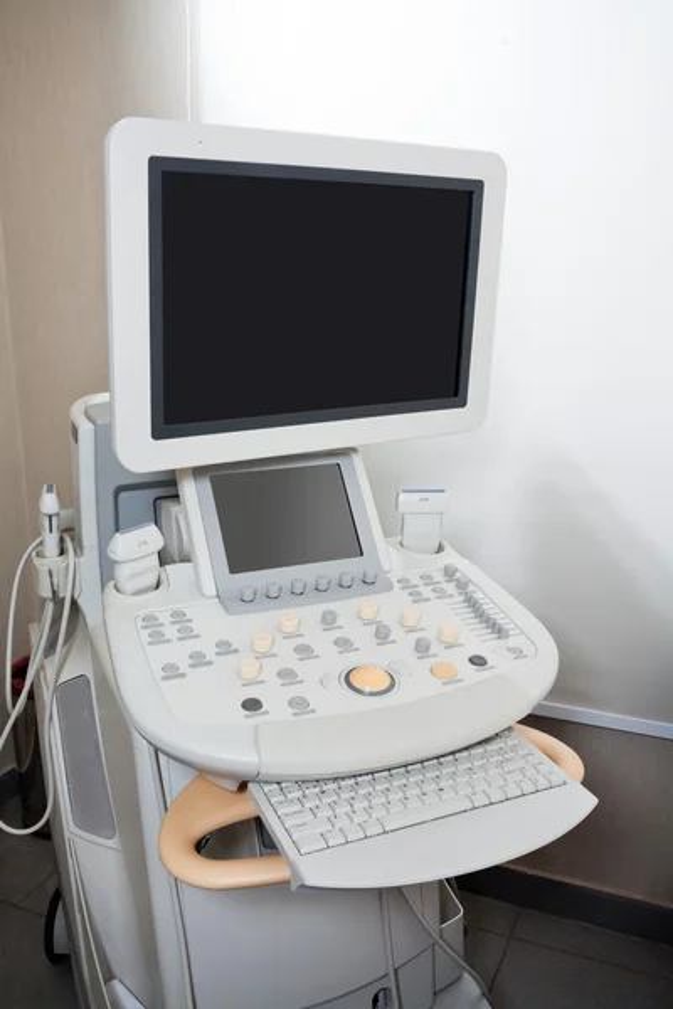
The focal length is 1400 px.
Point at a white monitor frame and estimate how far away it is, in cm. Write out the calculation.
Position in the image: (137, 285)
Opposite edges: (110, 308), (500, 244)
Apparent size = √((500 − 110)² + (308 − 244)²) = 395 px
Actual size ≈ 41.2 cm
Depth = focal length × actual size / apparent size = 1400 × 41.2 / 395 = 146.0 cm
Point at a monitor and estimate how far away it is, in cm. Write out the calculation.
Position in the image: (293, 291)
Opposite edges: (111, 305), (495, 274)
Apparent size = √((495 − 111)² + (305 − 274)²) = 385 px
Actual size ≈ 41.8 cm
Depth = focal length × actual size / apparent size = 1400 × 41.8 / 385 = 152.0 cm
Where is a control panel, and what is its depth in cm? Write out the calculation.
Position in the image: (327, 673)
Opposite edges: (118, 683), (556, 660)
Apparent size = √((556 − 118)² + (683 − 660)²) = 439 px
Actual size ≈ 46.3 cm
Depth = focal length × actual size / apparent size = 1400 × 46.3 / 439 = 147.7 cm
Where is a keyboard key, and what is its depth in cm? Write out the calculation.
Position in the image: (424, 814)
Opposite edges: (382, 824), (470, 802)
Apparent size = √((470 − 382)² + (824 − 802)²) = 91 px
Actual size ≈ 8.9 cm
Depth = focal length × actual size / apparent size = 1400 × 8.9 / 91 = 136.9 cm
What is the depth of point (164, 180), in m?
1.397
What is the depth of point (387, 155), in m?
1.506
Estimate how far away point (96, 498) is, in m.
1.663
